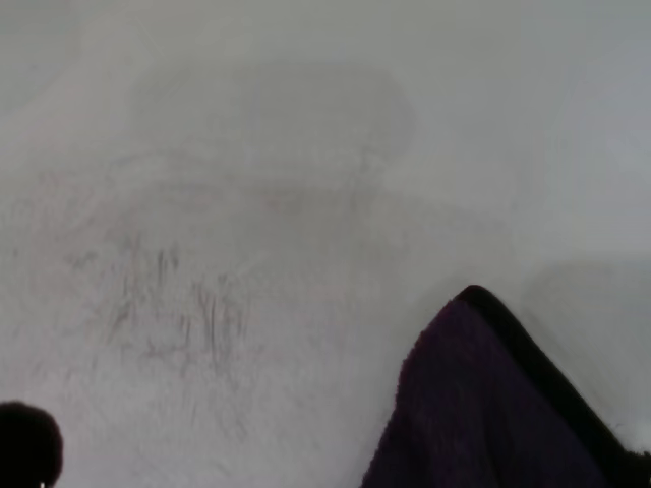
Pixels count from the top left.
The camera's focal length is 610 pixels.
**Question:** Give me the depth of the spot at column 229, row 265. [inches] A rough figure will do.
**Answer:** 8

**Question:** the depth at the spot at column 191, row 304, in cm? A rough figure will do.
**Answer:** 20

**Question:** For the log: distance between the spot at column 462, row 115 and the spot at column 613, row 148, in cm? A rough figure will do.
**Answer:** 5

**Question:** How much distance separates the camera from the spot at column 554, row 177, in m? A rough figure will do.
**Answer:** 0.21

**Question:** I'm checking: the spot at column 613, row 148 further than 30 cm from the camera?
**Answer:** nope

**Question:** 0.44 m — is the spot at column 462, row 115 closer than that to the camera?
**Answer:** yep

